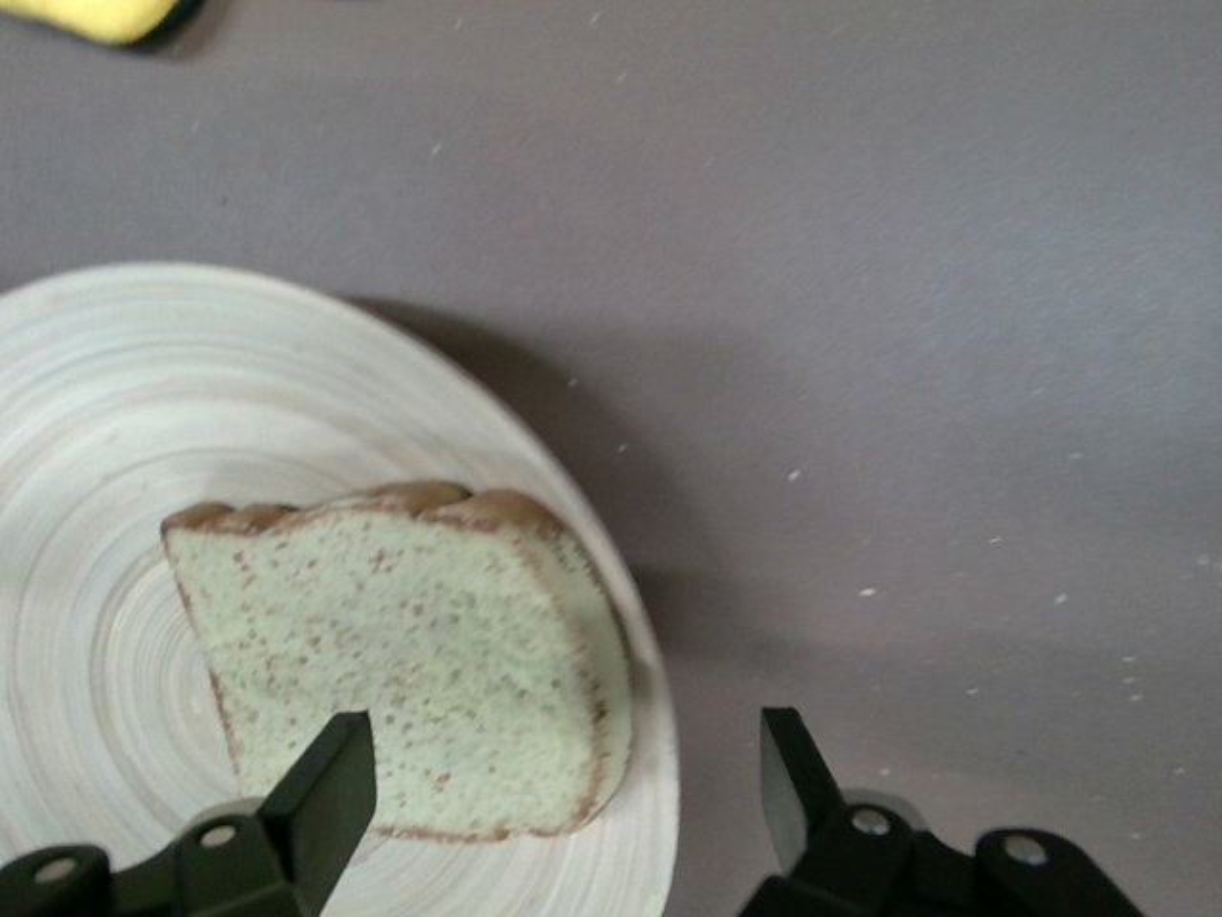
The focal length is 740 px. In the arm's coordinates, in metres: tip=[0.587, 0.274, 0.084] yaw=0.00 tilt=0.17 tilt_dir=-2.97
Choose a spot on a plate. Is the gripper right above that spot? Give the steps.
Plate: at (167, 386)
Where the gripper would land: (594, 669)
Error right in the picture ≈ -0.138 m
Error up in the picture ≈ 0.074 m
Picture right, in the arm's axes = (cos(yaw), sin(yaw)) = (cos(0.00), sin(0.00)) = (1.000, 0.000)
Picture up, in the arm's axes = (-sin(yaw), cos(yaw)) = (0.000, 1.000)
Move = error right × picture right + error up × picture up = -0.138 × (1.000, 0.000) + 0.074 × (0.000, 1.000) = (-0.138, 0.074) m
Target = tip + move = (0.587, 0.274) + (-0.138, 0.074) = (0.449, 0.348) m
Length of the move = √((-0.138)² + 0.074²) = 0.157 m
Lined up (within 0.02 m)? 0.157 ≥ 0.02, so no
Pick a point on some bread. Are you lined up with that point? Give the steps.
Bread: at (440, 610)
Where the gripper would land: (594, 669)
Error right in the picture ≈ -0.044 m
Error up in the picture ≈ 0.012 m
Picture right, in the arm's axes = (cos(yaw), sin(yaw)) = (cos(0.00), sin(0.00)) = (1.000, 0.000)
Picture up, in the arm's axes = (-sin(yaw), cos(yaw)) = (0.000, 1.000)
Move = error right × picture right + error up × picture up = -0.044 × (1.000, 0.000) + 0.012 × (0.000, 1.000) = (-0.044, 0.012) m
Target = tip + move = (0.587, 0.274) + (-0.044, 0.012) = (0.543, 0.286) m
Length of the move = √((-0.044)² + 0.012²) = 0.046 m
Lined up (within 0.02 m)? 0.046 ≥ 0.02, so no
